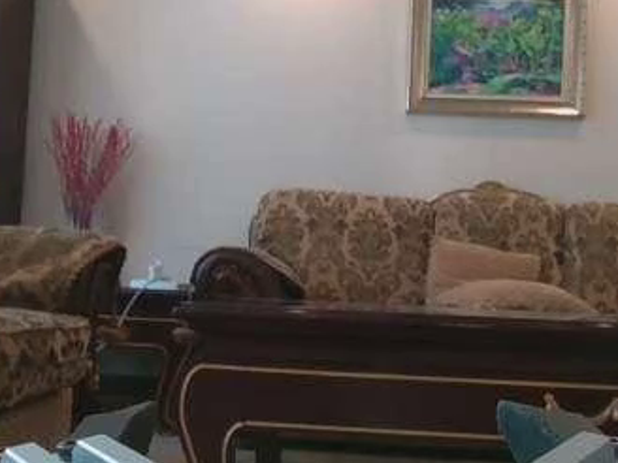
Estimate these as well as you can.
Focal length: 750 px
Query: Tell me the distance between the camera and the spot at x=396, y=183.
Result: about 3.42 meters
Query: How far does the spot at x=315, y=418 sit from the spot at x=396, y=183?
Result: about 2.27 meters
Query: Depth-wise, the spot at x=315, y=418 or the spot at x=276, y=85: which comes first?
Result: the spot at x=315, y=418
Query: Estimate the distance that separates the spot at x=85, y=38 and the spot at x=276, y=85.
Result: about 0.95 meters
